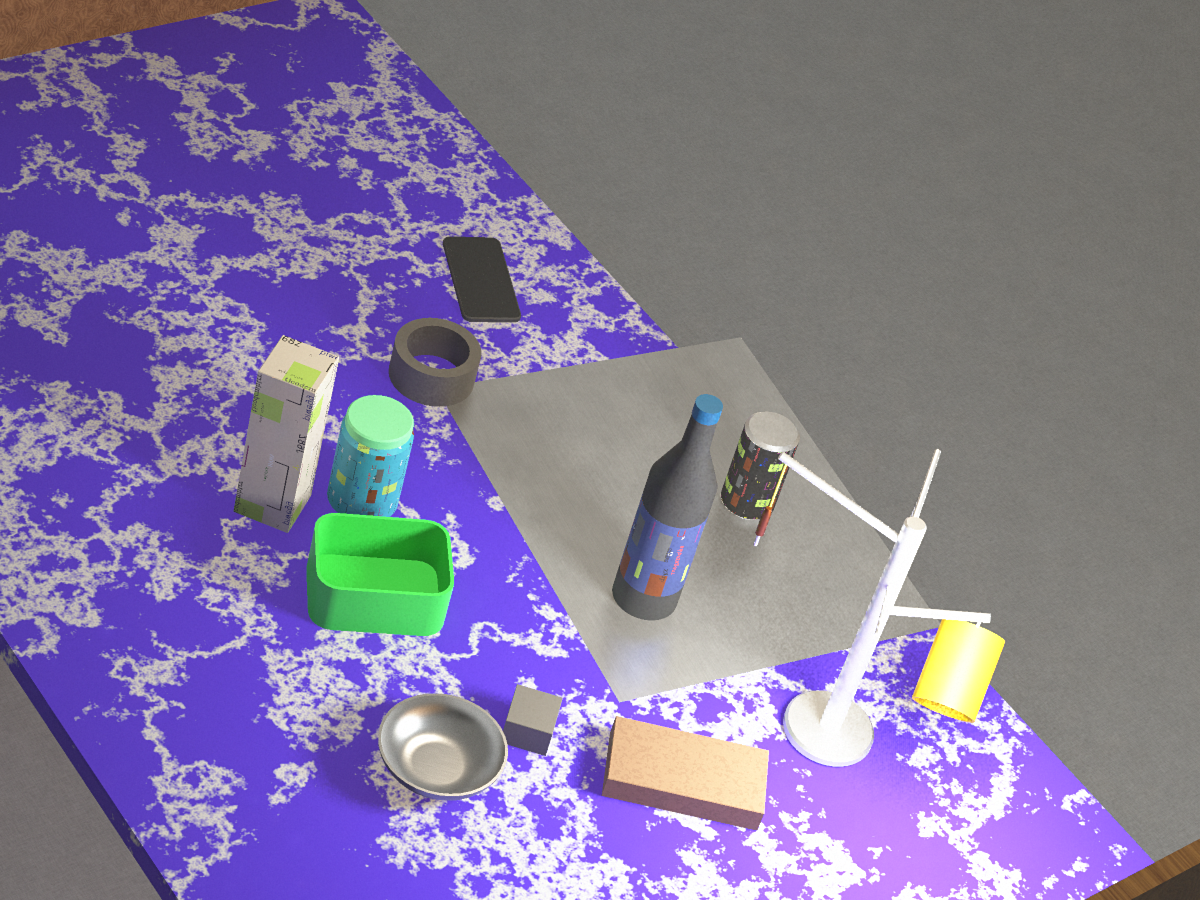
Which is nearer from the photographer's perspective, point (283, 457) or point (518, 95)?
point (283, 457)

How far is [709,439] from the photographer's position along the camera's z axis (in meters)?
2.828

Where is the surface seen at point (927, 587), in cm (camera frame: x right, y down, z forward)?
(53.7, 22.6, 436.2)

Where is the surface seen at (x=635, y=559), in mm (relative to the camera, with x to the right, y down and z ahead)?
(39, 121, 2935)

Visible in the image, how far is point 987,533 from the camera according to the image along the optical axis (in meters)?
4.488

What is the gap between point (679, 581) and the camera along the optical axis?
295.4cm

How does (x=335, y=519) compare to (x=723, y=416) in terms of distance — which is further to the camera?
(x=723, y=416)

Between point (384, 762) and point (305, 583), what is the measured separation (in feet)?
0.924

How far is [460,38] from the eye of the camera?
17.016ft

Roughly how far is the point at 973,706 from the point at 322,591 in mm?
697

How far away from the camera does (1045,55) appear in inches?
220.62

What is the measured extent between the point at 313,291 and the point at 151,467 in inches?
14.95

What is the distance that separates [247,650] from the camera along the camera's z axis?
2.824 metres

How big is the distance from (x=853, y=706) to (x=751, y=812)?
0.222 meters

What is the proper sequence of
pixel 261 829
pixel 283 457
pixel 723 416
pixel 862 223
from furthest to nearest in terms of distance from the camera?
pixel 862 223
pixel 723 416
pixel 283 457
pixel 261 829

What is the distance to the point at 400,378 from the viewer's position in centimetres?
315.1

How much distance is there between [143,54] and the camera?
3.527m

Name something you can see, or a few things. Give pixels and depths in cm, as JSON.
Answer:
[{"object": "box", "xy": [285, 433], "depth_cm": 286.3}, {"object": "jar", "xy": [371, 457], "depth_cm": 291.8}]
